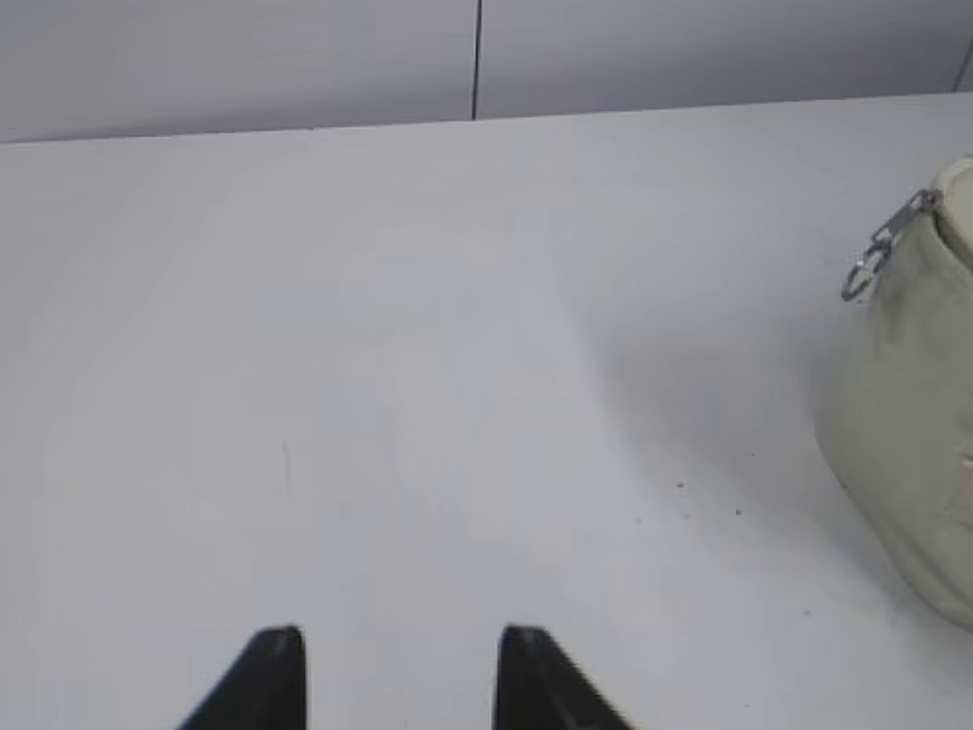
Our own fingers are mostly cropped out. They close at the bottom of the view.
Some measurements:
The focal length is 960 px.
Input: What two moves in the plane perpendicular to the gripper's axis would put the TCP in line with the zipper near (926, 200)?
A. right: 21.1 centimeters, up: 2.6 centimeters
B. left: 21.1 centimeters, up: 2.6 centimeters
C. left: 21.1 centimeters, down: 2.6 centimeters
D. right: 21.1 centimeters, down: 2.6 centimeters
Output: A.
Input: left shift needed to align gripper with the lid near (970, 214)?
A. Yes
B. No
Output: B.
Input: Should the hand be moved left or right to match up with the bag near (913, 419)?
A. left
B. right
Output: B.
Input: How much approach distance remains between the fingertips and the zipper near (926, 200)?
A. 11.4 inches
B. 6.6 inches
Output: A.
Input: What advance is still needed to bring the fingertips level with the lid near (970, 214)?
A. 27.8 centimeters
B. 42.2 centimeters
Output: A.
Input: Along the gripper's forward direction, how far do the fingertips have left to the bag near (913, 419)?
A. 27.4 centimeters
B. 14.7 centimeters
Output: A.
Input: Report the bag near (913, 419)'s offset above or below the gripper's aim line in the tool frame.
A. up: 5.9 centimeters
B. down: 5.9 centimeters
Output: B.
